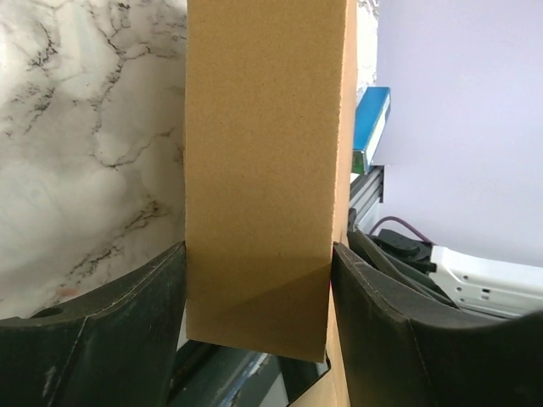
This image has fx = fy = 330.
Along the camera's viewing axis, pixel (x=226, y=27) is 11.9 centimeters out.
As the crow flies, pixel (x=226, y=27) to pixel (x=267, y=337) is 12.3 centimeters.
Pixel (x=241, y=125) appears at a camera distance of 12.5 centimeters.
